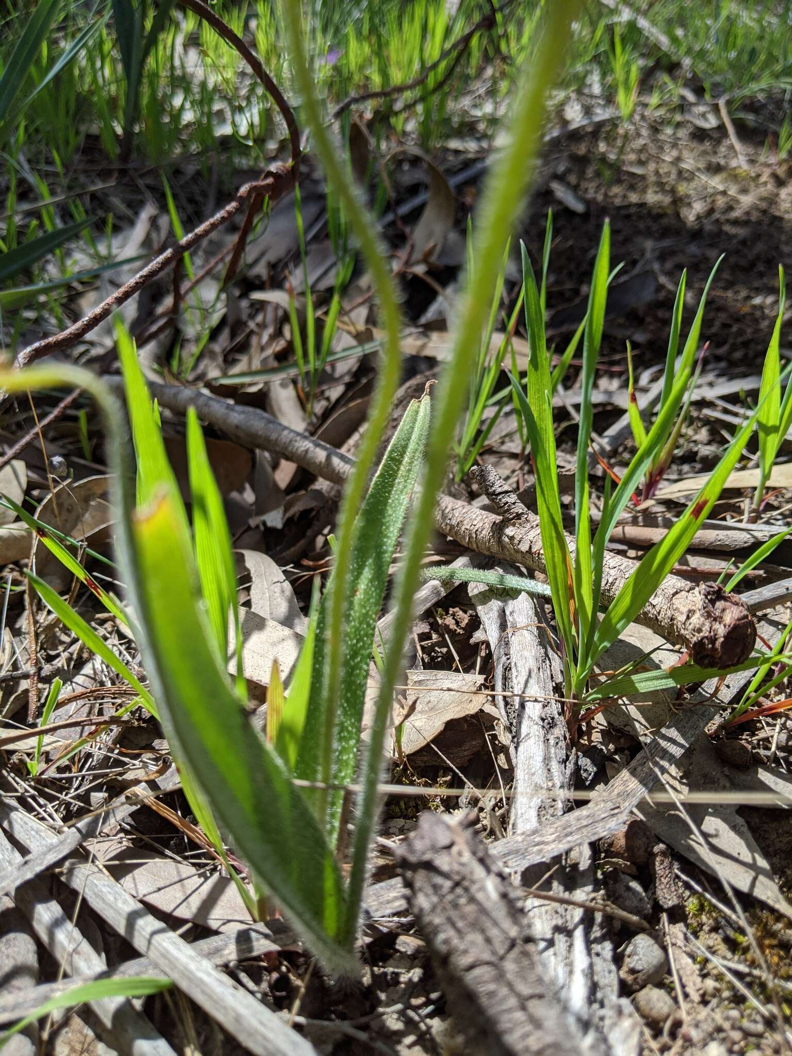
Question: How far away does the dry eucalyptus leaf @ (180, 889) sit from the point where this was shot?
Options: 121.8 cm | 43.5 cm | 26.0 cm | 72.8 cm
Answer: 26.0 cm

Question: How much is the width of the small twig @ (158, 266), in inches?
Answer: 0.2 in.

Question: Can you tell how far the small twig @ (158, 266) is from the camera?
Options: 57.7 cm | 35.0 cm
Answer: 35.0 cm

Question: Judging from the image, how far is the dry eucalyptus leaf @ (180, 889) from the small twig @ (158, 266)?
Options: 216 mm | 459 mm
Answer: 216 mm

